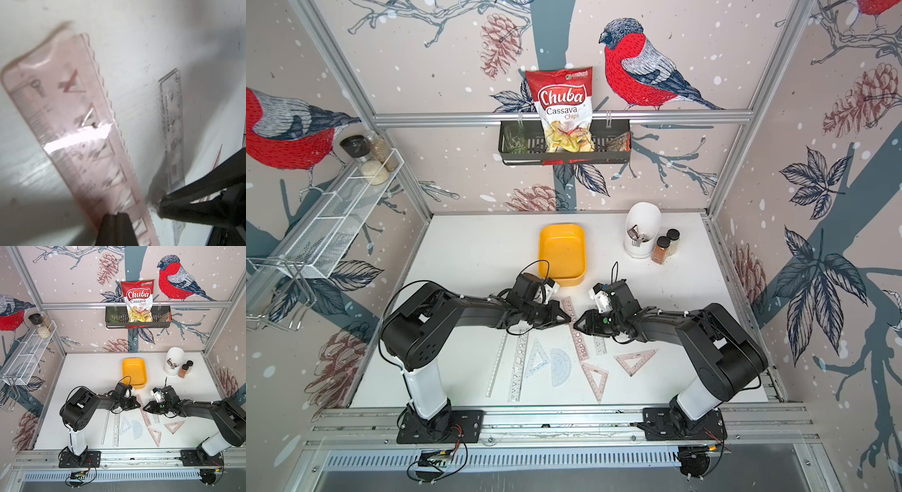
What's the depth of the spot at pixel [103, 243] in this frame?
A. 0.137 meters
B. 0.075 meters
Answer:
B.
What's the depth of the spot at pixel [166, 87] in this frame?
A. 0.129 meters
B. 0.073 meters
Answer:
A.
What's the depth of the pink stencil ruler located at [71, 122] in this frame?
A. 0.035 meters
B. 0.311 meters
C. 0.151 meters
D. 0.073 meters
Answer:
D.
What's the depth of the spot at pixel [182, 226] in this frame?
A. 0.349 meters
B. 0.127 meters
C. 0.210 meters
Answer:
C.
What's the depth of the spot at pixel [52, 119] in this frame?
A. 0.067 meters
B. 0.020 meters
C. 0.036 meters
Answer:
A.
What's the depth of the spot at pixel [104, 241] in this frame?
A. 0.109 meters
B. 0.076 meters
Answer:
B.
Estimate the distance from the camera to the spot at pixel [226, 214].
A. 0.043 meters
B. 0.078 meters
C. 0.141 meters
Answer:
C.
